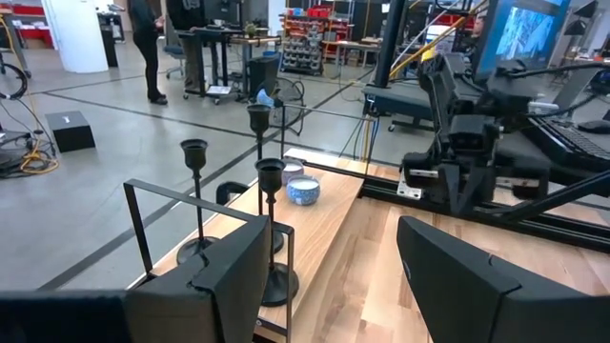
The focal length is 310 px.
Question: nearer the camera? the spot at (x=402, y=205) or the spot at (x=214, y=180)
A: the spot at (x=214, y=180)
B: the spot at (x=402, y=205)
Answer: B

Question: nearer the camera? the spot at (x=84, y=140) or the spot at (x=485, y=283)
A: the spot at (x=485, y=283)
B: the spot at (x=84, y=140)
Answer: A

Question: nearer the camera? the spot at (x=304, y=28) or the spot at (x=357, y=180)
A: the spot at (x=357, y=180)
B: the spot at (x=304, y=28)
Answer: A

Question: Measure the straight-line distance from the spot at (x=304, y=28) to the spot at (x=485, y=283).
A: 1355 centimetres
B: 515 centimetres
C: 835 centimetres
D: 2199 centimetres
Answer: B

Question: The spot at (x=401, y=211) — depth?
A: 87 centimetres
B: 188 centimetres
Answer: A

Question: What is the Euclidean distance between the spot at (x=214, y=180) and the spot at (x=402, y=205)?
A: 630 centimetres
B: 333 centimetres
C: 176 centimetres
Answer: C

